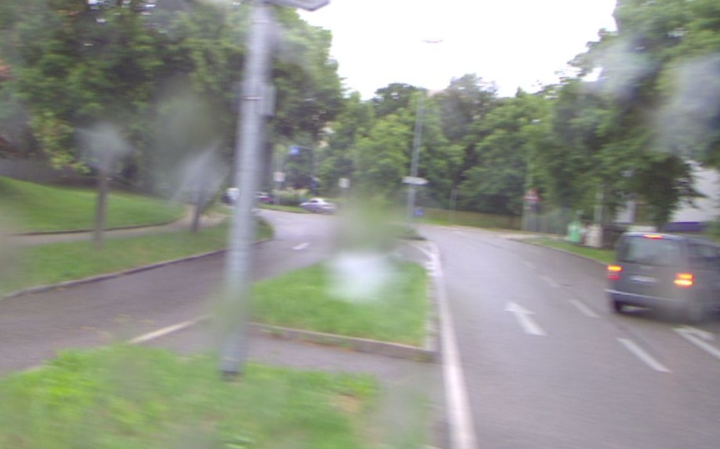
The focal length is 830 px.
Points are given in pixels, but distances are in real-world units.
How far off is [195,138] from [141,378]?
20.0 m

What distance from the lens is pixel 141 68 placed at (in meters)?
20.0

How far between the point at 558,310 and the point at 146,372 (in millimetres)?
13413

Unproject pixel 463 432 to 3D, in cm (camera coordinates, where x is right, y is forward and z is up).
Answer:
(83, 700, -167)

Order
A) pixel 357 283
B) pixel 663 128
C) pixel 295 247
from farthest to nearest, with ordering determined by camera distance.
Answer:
1. pixel 663 128
2. pixel 295 247
3. pixel 357 283

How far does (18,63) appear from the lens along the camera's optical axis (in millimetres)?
18203

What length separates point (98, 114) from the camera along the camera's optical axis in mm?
18135

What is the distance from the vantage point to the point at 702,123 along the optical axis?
3003 centimetres

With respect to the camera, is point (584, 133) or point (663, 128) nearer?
point (663, 128)

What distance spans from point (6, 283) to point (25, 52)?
6.76 m

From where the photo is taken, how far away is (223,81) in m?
26.5

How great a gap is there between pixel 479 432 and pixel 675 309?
12.5m

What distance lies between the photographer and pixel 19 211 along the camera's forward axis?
2921cm

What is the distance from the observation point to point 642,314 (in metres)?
19.6

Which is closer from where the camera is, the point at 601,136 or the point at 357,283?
the point at 357,283

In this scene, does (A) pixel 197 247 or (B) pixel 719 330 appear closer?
(B) pixel 719 330

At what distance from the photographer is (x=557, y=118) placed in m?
42.4

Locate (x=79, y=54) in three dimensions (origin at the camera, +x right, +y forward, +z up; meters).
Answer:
(-6.48, 18.51, 3.78)

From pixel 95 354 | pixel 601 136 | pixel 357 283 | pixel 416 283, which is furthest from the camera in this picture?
pixel 601 136

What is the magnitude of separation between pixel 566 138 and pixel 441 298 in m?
26.5

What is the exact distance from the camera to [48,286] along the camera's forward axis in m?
14.5

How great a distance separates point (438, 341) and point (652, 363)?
318cm

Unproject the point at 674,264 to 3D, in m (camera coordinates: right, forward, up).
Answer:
(6.59, 18.74, -0.86)
